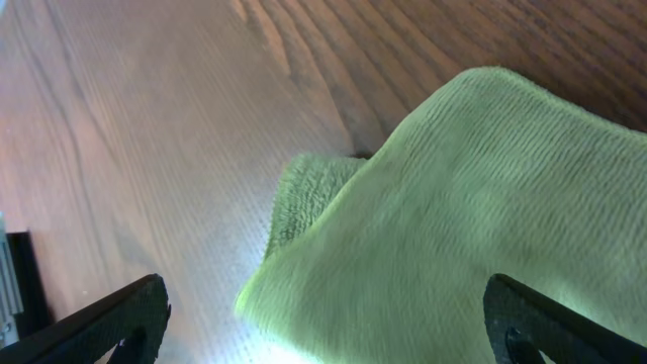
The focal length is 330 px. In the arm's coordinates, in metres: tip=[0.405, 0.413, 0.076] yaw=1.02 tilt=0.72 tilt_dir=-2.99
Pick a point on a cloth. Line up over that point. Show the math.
Cloth: at (499, 187)
Going straight down, the gripper lands at: (379, 273)
Offset right in the picture ≈ 0.046 m
Offset up in the picture ≈ 0.036 m
Picture right, in the arm's axes = (cos(yaw), sin(yaw)) = (cos(1.02), sin(1.02)) = (0.523, 0.852)
Picture up, in the arm's axes = (-sin(yaw), cos(yaw)) = (-0.852, 0.523)
Move = offset right * picture right + offset up * picture up = 0.046 * (0.523, 0.852) + 0.036 * (-0.852, 0.523) = (-0.007, 0.058) m
New position = tip + move = (0.405, 0.413) + (-0.007, 0.058) = (0.398, 0.471) m
Length of the move = sqrt((-0.007)^2 + 0.058^2) = 0.058 m
Lined up before moving (within 0.02 m)? 0.058 >= 0.02, so no
